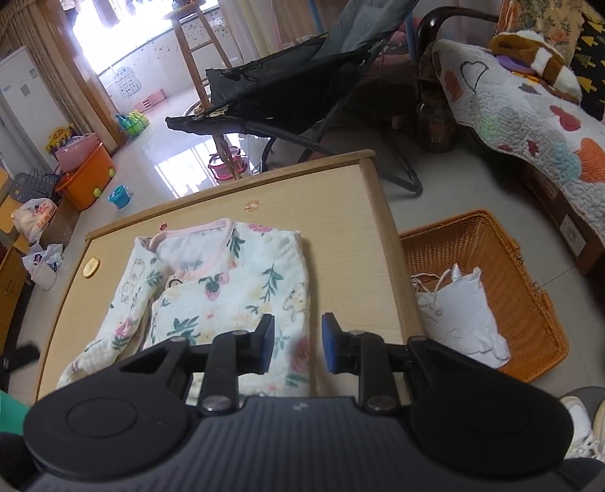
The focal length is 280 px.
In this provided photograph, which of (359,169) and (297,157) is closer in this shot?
(359,169)

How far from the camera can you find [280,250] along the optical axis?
234 millimetres

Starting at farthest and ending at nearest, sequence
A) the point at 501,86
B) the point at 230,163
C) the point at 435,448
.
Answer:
the point at 230,163 → the point at 501,86 → the point at 435,448

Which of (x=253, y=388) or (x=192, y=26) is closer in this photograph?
(x=253, y=388)

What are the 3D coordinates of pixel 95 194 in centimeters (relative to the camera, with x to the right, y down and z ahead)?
(-161.4, -46.4, 177.0)

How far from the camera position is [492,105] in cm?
56.2

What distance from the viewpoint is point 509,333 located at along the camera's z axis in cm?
49.9

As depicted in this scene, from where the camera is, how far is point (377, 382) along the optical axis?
6.3 cm

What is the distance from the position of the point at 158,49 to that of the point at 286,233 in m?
4.40

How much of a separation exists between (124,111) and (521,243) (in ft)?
14.65

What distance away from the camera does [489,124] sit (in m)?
0.60

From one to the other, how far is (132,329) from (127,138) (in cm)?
322.4

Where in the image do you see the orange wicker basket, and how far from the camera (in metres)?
[529,302], 0.428 metres

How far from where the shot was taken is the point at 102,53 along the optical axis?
2.46 metres

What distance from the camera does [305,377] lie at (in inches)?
7.10

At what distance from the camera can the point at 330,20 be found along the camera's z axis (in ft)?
6.04

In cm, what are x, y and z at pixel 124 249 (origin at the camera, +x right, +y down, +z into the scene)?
(-25.5, -0.5, 35.7)

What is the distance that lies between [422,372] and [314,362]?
136 millimetres
